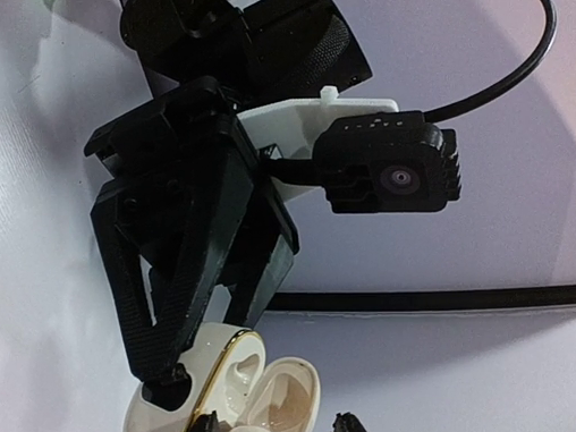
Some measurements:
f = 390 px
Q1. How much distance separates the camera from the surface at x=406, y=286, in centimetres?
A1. Around 76.3 cm.

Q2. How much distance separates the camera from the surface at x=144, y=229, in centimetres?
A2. Around 13.8 cm.

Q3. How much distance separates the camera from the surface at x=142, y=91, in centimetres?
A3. Around 55.3 cm.

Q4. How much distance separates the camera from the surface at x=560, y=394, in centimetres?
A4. Around 50.4 cm.

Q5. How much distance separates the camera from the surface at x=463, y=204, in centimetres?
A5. Around 63.1 cm.

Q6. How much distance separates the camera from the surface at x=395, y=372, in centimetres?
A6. Around 64.9 cm.

